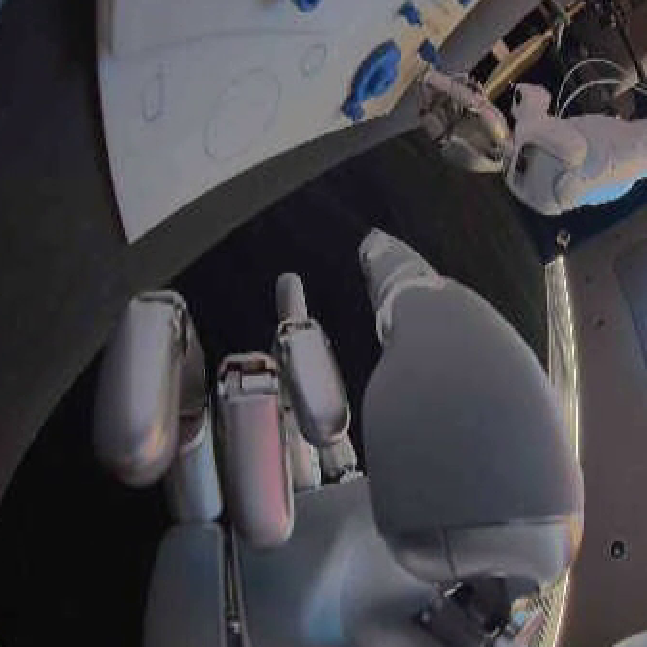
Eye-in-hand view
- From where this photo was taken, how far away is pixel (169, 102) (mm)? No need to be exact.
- 104 millimeters
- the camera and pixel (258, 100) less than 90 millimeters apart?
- No
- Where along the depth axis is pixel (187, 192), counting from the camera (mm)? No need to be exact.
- 173 millimeters
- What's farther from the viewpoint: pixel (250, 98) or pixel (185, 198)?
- Pixel (185, 198)
